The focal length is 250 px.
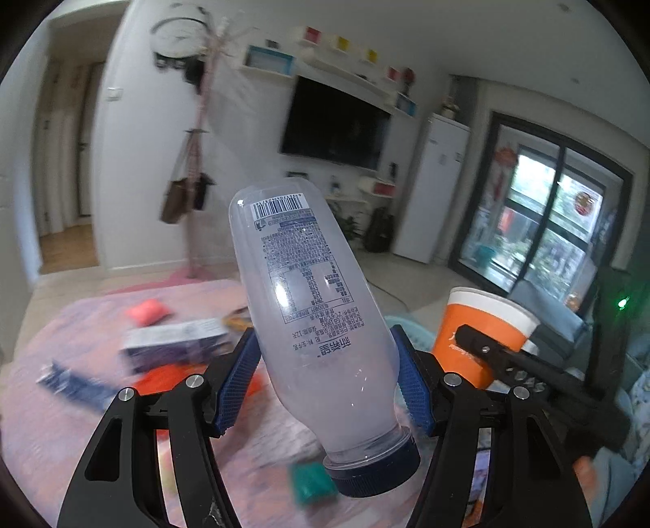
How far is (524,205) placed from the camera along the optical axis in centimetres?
254.1

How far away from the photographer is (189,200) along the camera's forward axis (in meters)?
1.269

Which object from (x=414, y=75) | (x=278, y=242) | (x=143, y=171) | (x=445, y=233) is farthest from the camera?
(x=445, y=233)

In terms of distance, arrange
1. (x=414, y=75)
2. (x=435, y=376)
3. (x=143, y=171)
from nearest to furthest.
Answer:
1. (x=435, y=376)
2. (x=143, y=171)
3. (x=414, y=75)

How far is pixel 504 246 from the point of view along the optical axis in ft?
9.577

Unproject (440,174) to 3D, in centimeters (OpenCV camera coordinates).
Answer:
(124.3, -101.2, 232.7)

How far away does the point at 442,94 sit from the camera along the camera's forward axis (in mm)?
2290

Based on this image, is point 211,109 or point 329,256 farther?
point 211,109

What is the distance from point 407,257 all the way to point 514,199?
1.854 m

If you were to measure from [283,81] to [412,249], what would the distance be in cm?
218.9

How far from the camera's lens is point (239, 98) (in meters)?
1.322

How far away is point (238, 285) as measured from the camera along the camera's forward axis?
0.433 m

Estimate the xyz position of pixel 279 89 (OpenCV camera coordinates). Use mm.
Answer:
(-317, -1277, 1422)

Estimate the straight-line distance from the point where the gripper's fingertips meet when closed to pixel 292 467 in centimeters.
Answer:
18.0

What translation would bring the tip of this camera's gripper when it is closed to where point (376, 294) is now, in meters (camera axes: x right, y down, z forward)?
(0.423, 0.169, 1.853)

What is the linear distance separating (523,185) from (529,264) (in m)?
1.143

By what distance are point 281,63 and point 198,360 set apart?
186.8 centimetres

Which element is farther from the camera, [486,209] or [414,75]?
[486,209]

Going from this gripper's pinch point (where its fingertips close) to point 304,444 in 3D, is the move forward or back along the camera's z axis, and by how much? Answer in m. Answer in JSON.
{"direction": "forward", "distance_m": 0.090}

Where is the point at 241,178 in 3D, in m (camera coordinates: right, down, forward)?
(-0.595, -0.650, 1.640)

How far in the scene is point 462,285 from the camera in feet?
8.496

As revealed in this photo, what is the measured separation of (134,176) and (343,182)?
68.59 inches

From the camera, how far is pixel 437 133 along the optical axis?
2.144m

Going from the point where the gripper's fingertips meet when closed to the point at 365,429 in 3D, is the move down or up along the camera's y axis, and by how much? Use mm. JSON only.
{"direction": "down", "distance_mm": 31}

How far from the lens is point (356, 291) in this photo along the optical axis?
109 millimetres

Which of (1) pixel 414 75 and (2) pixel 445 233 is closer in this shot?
(1) pixel 414 75

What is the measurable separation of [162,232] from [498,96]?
3.691 m
